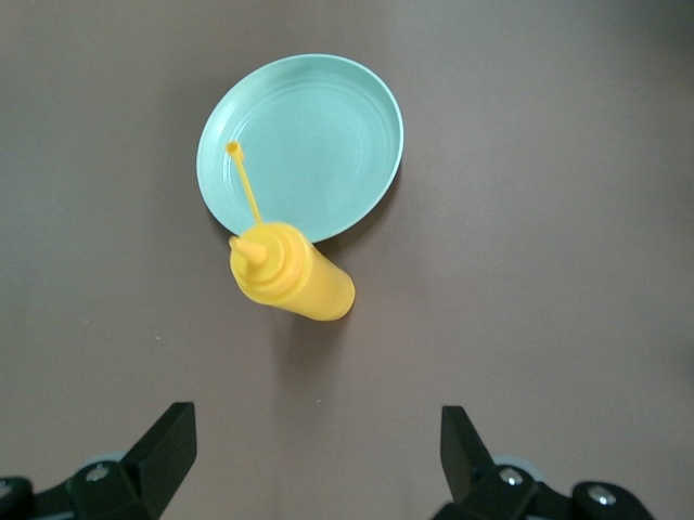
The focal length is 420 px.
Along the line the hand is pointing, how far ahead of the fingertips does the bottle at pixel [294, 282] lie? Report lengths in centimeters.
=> 7.5 cm
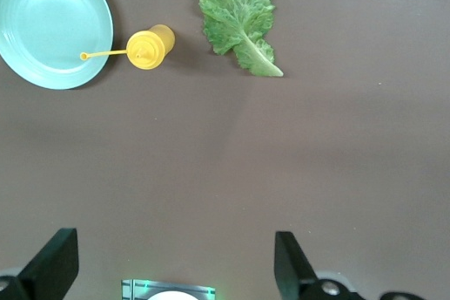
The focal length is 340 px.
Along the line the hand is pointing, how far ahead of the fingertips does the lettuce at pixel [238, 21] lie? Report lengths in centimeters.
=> 37.0 cm
